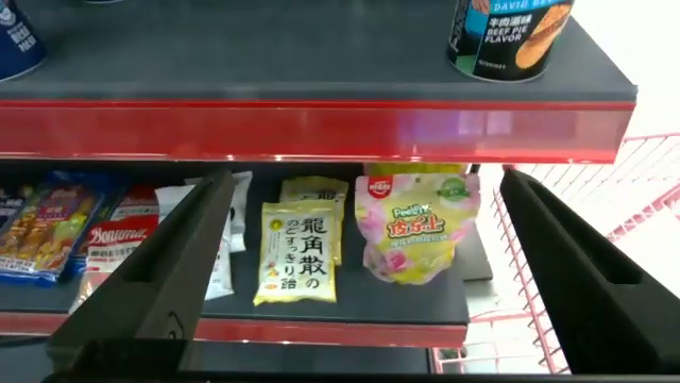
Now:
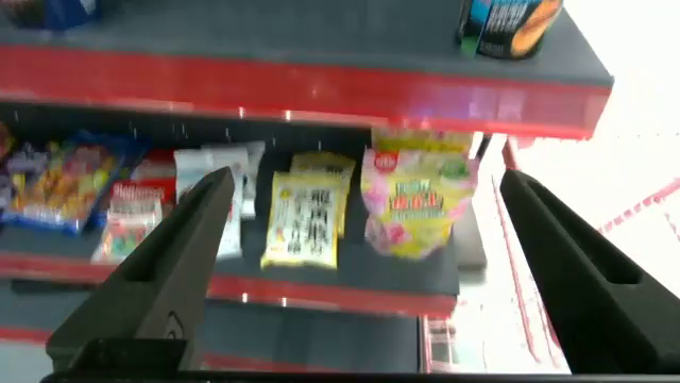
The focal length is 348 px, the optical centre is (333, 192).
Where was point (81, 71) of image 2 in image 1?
[22, 122]
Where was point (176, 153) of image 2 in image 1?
[158, 191]
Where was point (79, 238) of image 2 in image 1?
[54, 289]
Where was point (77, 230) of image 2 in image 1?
[52, 279]
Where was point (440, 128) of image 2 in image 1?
[440, 159]
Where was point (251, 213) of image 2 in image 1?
[240, 248]
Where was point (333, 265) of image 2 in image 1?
[331, 298]
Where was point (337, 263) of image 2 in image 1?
[336, 295]
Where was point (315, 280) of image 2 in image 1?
[313, 316]
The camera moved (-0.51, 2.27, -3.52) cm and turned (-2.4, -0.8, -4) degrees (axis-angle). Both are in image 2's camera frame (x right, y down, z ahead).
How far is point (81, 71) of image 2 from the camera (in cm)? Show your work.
Same point in image 1: (22, 122)
Lens distortion: small
Without the rotation = (22, 122) rotated by (2.4, 0.8, 4) degrees = (34, 86)
Disparity in x = 34 − 81 = -47 px
Pixels from centre = 34 − 333 = -299 px
Depth = (focal length × move right − pixels from centre × move ahead) ÷ disparity = (348 × (-0.51) − (-299) × (-3.52)) ÷ (-47) = (-177.48 − 1052.48) ÷ (-47) = -1229.96 ÷ (-47) = 26.2 cm
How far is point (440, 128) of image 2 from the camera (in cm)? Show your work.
Same point in image 1: (440, 159)
Lens distortion: small
Without the rotation = (440, 159) rotated by (2.4, 0.8, 4) degrees = (448, 152)
Disparity in y = 152 − 128 = 24 px
Pixels from centre = 152 − 192 = -40 px
Depth = (focal length × move down − pixels from centre × move ahead) ÷ disparity = (348 × 2.27 − (-40) × (-3.52)) ÷ 24 = (789.96 − 140.8) ÷ 24 = 649.16 ÷ 24 = 27.0 cm
